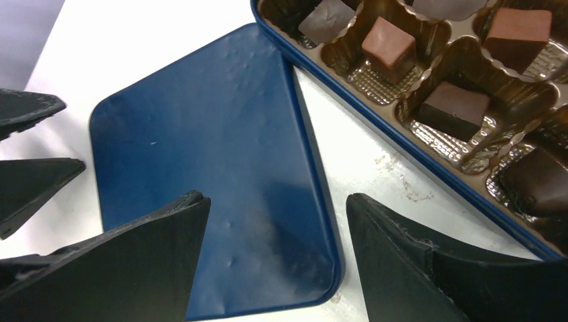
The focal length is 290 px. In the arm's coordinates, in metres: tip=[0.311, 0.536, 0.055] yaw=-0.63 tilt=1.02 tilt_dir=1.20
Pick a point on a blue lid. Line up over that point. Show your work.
Blue lid: pixel (201, 130)
Going straight down, the gripper lands at: (297, 194)
Offset right in the picture ≈ -0.075 m
Offset up in the picture ≈ 0.045 m
Picture right, in the arm's axes = (cos(yaw), sin(yaw)) = (cos(-0.63), sin(-0.63)) = (0.808, -0.589)
Picture up, in the arm's axes = (-sin(yaw), cos(yaw)) = (0.589, 0.808)
Move = offset right × picture right + offset up × picture up = -0.075 × (0.808, -0.589) + 0.045 × (0.589, 0.808) = (-0.034, 0.081) m
Target = tip + move = (0.311, 0.536) + (-0.034, 0.081) = (0.277, 0.617) m
Distance to move = √((-0.034)² + 0.081²) = 0.088 m
Lined up to begin with (within 0.02 m)? 0.088 ≥ 0.02, so no
